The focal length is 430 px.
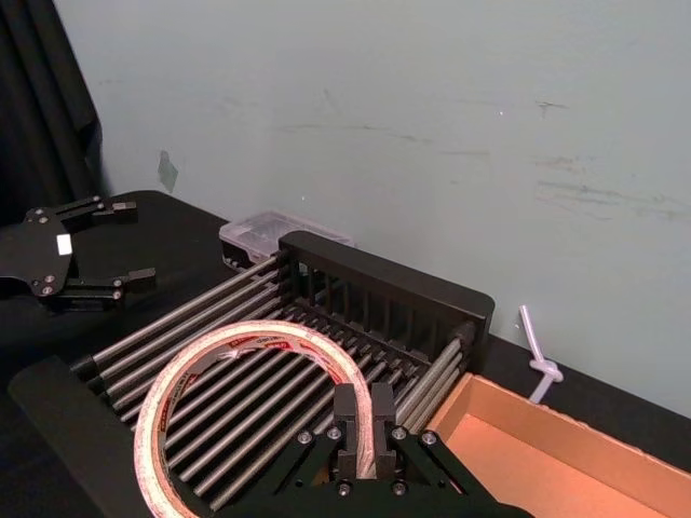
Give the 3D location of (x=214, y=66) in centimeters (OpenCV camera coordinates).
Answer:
(-17.7, -26.3, 55.8)

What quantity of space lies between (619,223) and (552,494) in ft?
0.655

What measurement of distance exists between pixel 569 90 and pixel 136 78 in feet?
2.211

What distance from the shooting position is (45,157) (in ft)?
2.754

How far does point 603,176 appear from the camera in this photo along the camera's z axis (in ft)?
1.022

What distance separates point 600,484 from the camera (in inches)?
11.22

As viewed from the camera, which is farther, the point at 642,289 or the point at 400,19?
the point at 400,19

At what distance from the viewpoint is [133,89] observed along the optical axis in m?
0.723

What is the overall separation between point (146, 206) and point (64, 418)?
569 mm

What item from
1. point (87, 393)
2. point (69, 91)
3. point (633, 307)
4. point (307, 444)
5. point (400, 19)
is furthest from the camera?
point (69, 91)

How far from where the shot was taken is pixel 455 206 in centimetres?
40.4

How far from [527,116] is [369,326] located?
0.223m

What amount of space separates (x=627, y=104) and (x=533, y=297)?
0.173 metres

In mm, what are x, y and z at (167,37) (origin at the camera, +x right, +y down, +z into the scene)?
(-257, -326, 602)

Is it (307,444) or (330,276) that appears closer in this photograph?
(307,444)

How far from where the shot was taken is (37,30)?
2.600 feet

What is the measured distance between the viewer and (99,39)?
2.406ft

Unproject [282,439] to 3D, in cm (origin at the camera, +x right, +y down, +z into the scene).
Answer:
(-4.8, 12.7, 30.8)

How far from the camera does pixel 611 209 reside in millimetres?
316

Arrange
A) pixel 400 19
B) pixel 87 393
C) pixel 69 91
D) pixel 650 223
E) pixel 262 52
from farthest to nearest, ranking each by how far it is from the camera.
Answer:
pixel 69 91, pixel 262 52, pixel 400 19, pixel 650 223, pixel 87 393

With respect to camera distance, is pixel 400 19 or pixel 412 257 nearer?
pixel 400 19

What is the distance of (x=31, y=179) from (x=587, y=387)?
102.8 centimetres

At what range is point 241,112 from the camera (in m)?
0.561
